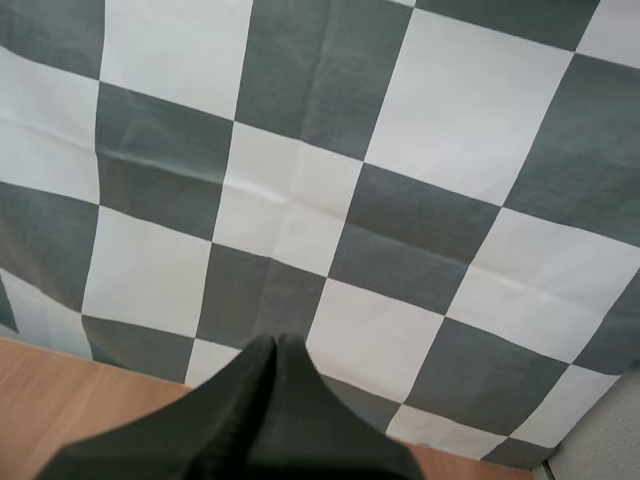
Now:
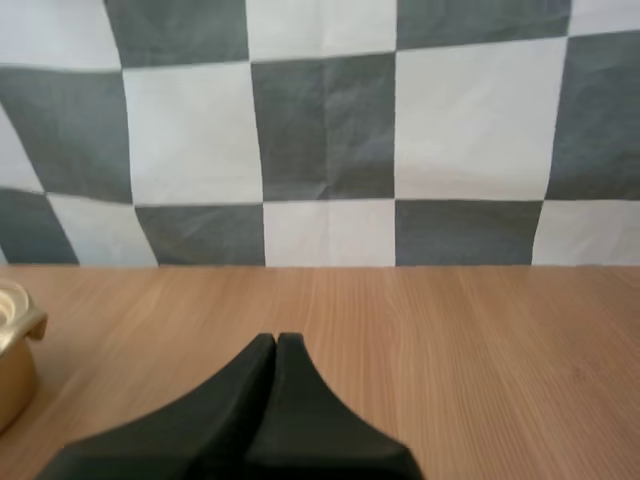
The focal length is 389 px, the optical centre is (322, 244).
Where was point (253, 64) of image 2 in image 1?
[214, 245]
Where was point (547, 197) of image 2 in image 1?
[405, 402]
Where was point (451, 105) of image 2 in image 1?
[356, 326]
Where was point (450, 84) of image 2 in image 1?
[359, 313]
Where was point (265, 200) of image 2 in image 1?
[197, 337]
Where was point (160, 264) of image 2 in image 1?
[95, 360]
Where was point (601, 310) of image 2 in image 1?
out of view
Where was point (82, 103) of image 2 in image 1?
[55, 220]
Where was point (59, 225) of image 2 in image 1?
[4, 290]
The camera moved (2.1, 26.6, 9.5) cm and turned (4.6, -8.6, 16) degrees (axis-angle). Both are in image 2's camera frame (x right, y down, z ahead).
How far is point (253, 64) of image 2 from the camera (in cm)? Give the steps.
Same point in image 1: (214, 245)
Lens distortion: small
Corrected for the turn = (214, 245) rotated by (-4.6, 8.6, -16) degrees = (282, 297)
Parallax in y = 297 − 64 = 233 px
Pixels from centre = 297 − 244 = 53 px
Depth = (focal length × move down − pixels from centre × move ahead) ÷ parallax = (389 × 26.6 − 53 × 9.5) ÷ 233 = (10347.4 − 503.5) ÷ 233 = 9843.9 ÷ 233 = 42.2 cm
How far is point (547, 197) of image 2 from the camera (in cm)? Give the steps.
Same point in image 1: (405, 402)
Lens distortion: small
Corrected for the turn = (405, 402) rotated by (-4.6, 8.6, -16) degrees = (522, 409)
Parallax in y = 409 − 197 = 212 px
Pixels from centre = 409 − 244 = 165 px
Depth = (focal length × move down − pixels from centre × move ahead) ÷ parallax = (389 × 26.6 − 165 × 9.5) ÷ 212 = (10347.4 − 1567.5) ÷ 212 = 8779.9 ÷ 212 = 41.4 cm
